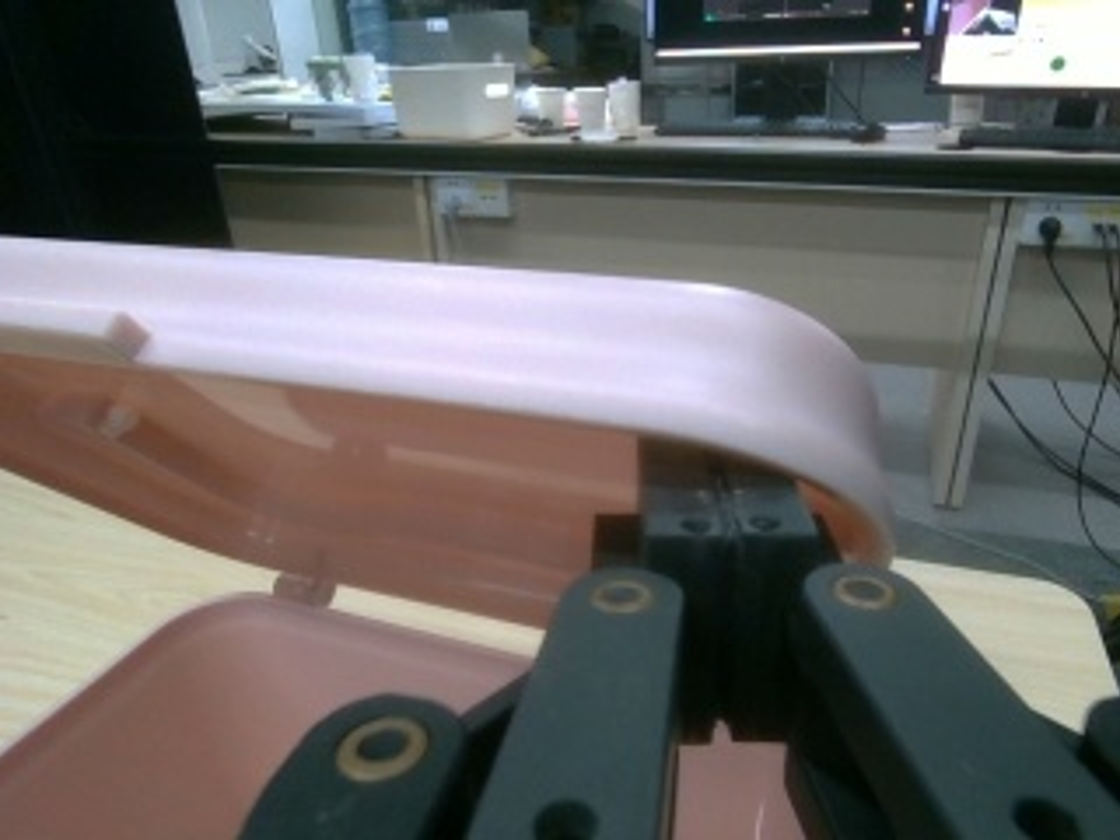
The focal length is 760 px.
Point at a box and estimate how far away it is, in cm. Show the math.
Pixel: (453, 96)
Edge pixels: (393, 101), (512, 101)
Apparent size = 512 − 393 = 119 px
Actual size ≈ 25.3 cm
Distance from the camera = focal length × actual size / apparent size = 760 × 25.3 / 119 = 161.6 cm
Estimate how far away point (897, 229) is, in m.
1.42
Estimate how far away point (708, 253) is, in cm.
152.6
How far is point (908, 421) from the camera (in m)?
1.98
